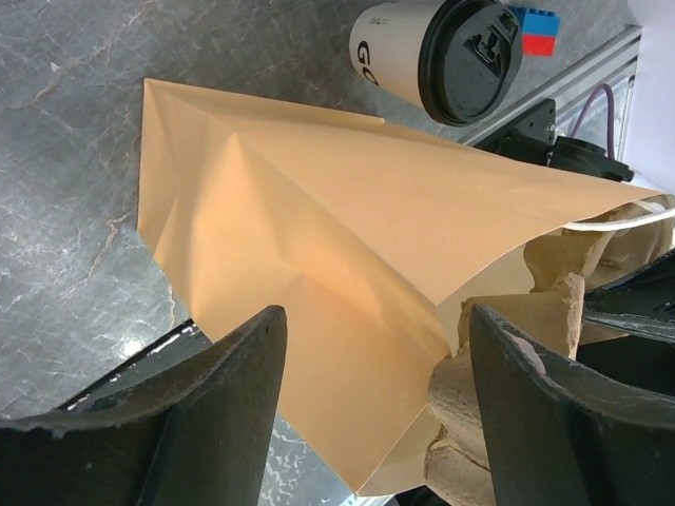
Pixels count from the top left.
the black lid lateral displacement from the jaws - Right by 2.5 in
the red-and-blue block near (540,21) lateral displacement from the jaws - Right by 6.6 in
the kraft-brown paper bag near (320,211) lateral displacement from the jaws - Left by 0.8 in
forward reach from the fingertips to the red-and-blue block near (540,21) - 15.6 in
